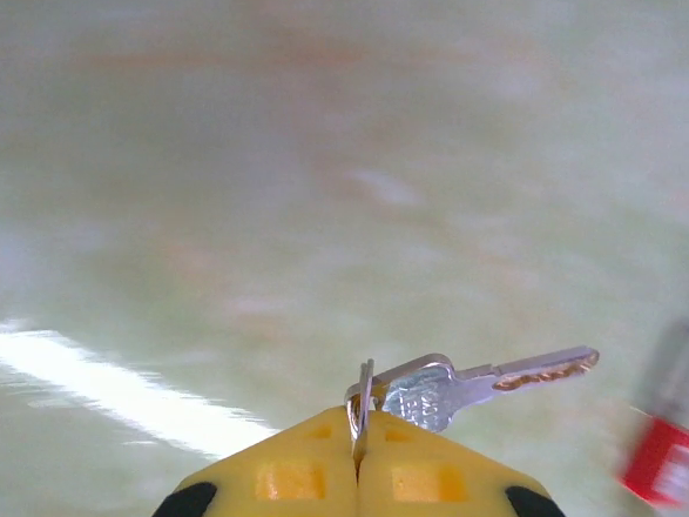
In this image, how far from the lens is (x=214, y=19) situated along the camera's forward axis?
11.5 centimetres

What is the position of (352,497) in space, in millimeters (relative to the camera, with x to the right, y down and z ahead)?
(1, 31, 60)

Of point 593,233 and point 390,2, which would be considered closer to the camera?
point 390,2

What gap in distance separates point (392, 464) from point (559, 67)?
0.16 metres

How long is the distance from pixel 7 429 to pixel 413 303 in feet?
0.42

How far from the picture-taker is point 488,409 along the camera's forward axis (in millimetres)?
204

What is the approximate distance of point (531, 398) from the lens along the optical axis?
215 mm

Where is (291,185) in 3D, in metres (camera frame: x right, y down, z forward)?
(-0.015, -0.021, 0.136)

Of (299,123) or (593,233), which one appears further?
(593,233)

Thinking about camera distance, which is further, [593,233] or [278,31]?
[593,233]

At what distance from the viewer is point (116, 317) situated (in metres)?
0.13

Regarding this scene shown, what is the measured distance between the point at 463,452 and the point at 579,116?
153 mm

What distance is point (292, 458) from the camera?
0.07 metres

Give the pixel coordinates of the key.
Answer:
(483, 380)

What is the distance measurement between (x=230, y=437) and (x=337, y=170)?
0.306ft

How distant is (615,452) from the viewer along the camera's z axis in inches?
10.46

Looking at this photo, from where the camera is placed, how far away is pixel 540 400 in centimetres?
21.8

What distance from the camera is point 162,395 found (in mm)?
138
